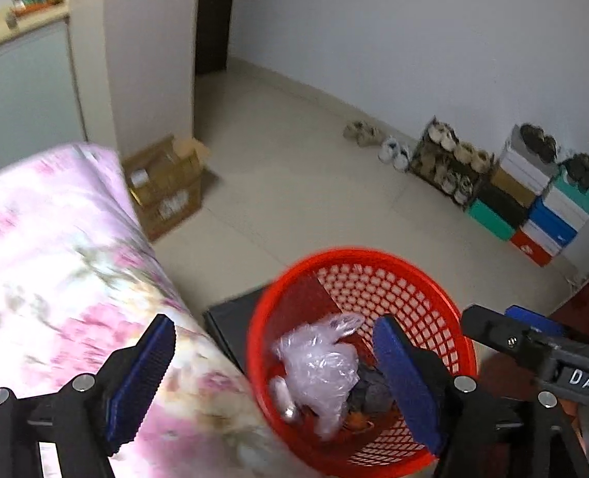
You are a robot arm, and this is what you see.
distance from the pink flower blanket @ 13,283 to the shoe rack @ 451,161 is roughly 171.7 cm
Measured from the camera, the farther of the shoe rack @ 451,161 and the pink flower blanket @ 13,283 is the shoe rack.
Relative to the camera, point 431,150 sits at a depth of 151.9 cm.
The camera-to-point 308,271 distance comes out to 28.0 cm.
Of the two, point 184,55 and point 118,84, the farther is point 184,55.
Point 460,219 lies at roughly 149.1 cm from the camera.
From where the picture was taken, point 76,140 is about 95.6 cm away.
